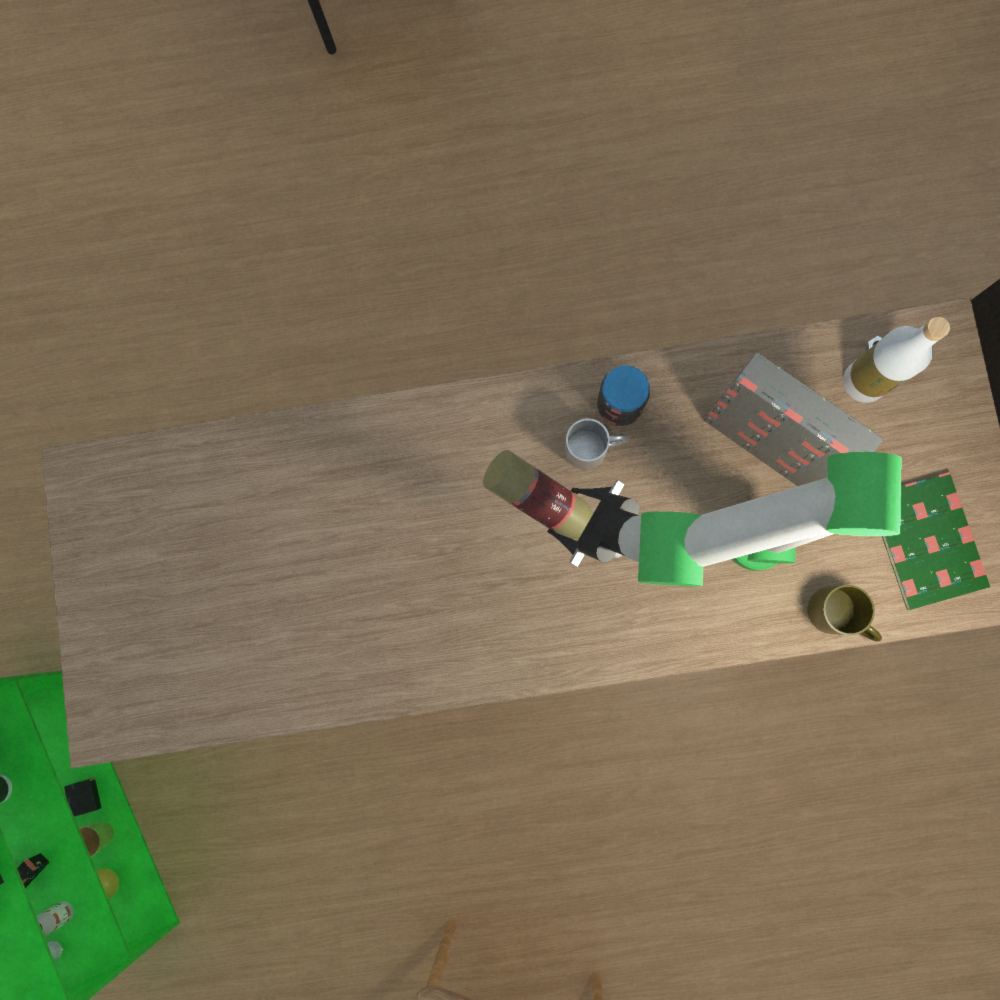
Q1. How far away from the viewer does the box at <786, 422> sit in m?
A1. It's about 1.35 meters away.

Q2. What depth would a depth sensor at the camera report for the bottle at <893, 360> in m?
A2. The camera is 1.41 meters from the bottle at <893, 360>.

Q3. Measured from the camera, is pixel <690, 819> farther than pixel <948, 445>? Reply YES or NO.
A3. YES.

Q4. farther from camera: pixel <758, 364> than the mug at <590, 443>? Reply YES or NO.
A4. NO.

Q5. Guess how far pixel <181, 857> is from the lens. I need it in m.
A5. I'd say 2.42 meters.

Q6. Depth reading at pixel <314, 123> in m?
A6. Looks like 2.65 meters.

